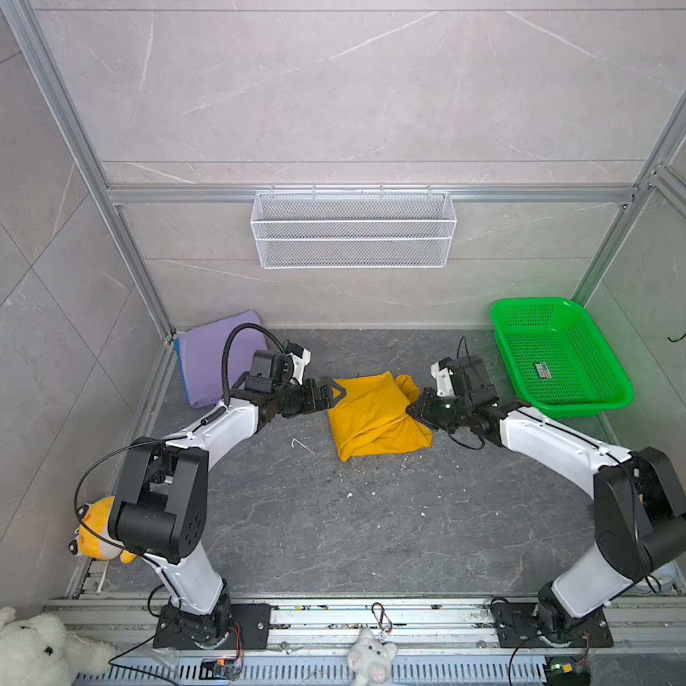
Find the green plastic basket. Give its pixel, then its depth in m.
(558, 367), 1.141 m
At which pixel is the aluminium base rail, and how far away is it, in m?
(297, 626), 0.762 m
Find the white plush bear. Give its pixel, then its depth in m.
(1, 647), 0.557 m
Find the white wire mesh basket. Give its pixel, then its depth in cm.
(286, 234), 90.0 cm
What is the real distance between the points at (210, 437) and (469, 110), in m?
0.776
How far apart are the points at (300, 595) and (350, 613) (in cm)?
10.0
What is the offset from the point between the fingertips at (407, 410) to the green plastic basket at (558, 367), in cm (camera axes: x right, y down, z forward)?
44.8, -9.1, 23.1
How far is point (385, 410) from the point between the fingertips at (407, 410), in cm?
10.7
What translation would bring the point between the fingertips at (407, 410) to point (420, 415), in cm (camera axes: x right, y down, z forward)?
0.9, -0.2, -11.1
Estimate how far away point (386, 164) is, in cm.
89.8
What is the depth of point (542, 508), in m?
0.897
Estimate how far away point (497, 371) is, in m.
1.138
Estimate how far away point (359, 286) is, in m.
1.152
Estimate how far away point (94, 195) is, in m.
0.913
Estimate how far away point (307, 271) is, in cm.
111.8
